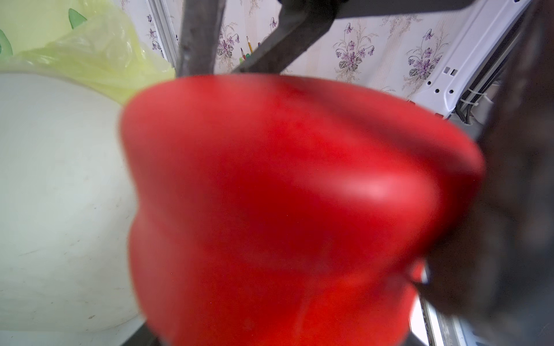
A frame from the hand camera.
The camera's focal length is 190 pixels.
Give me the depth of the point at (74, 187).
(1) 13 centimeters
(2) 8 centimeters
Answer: 1
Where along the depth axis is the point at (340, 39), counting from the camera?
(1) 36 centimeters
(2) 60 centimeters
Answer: 2
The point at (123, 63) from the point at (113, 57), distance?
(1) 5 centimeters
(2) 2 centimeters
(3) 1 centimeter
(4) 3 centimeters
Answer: 3
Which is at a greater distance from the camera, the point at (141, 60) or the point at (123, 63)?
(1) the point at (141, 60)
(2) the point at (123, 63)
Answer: 1
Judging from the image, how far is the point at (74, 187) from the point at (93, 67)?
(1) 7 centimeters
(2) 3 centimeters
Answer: 1
